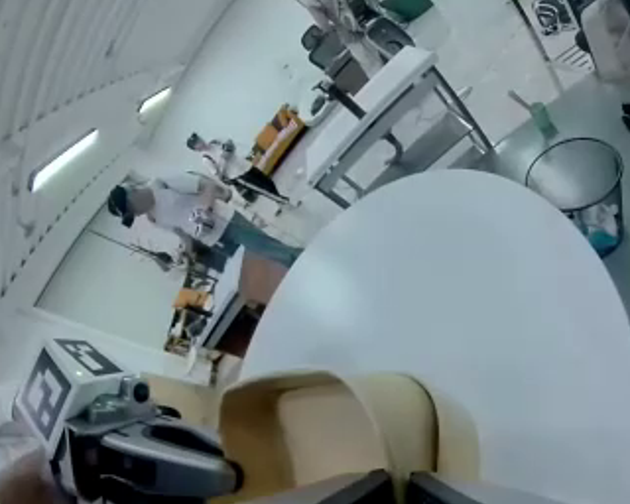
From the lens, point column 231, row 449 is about 18.4 cm away.
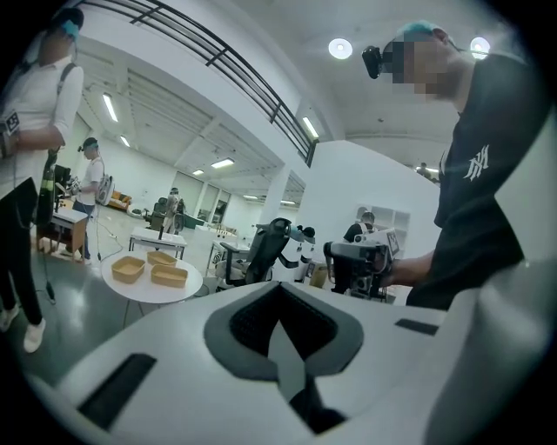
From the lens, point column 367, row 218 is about 202.8 cm away.
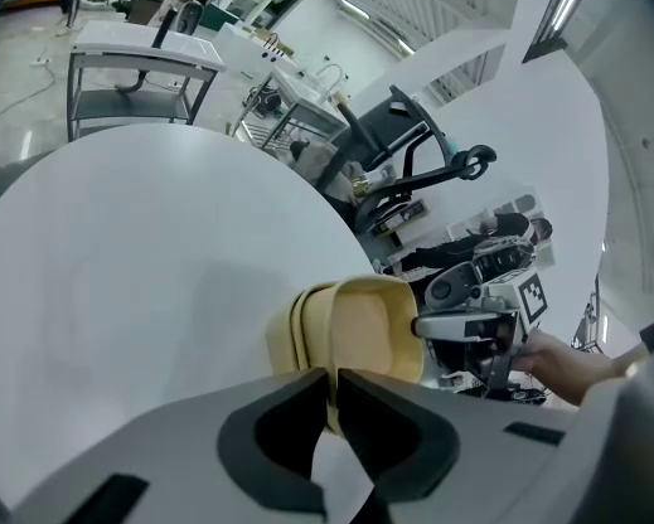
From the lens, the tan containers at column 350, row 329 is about 17.2 cm away.
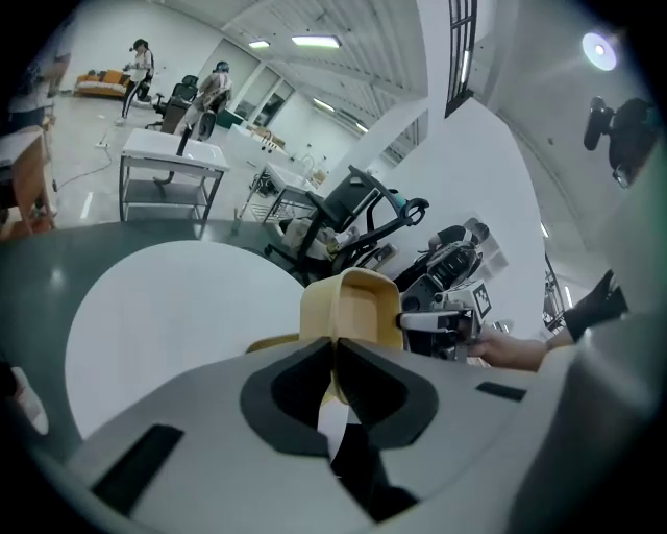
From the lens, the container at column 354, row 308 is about 18.2 cm away.
